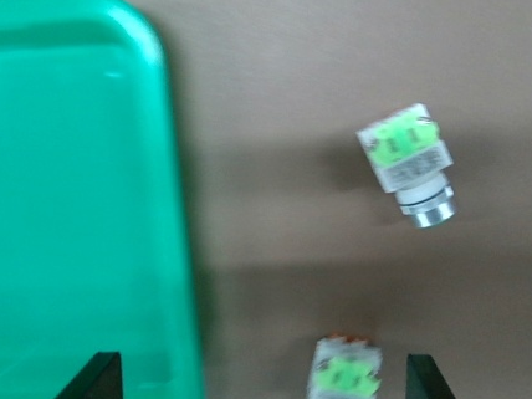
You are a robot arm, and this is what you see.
To line the hand up with the green tray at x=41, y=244, how far left or right, and how far up or down? Give it in centimeters.
15.2 to the left, 1.0 up
